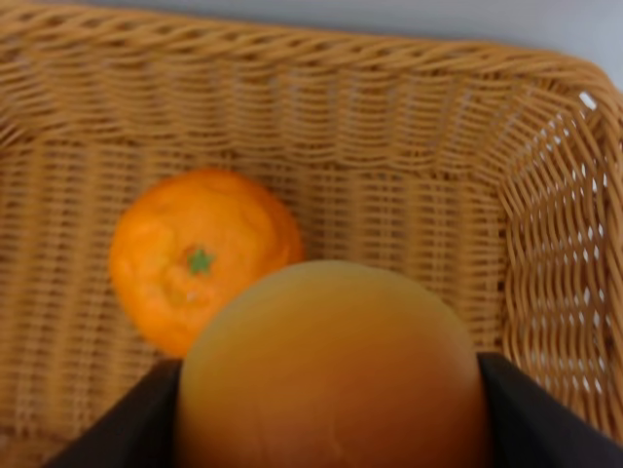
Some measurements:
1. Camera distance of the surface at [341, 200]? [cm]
28.1cm
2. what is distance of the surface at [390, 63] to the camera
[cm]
22.8cm
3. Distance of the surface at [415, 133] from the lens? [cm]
26.1cm
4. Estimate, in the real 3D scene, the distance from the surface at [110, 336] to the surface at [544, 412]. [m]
0.211m
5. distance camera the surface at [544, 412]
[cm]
9.1cm
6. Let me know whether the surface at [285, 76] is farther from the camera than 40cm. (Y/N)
N
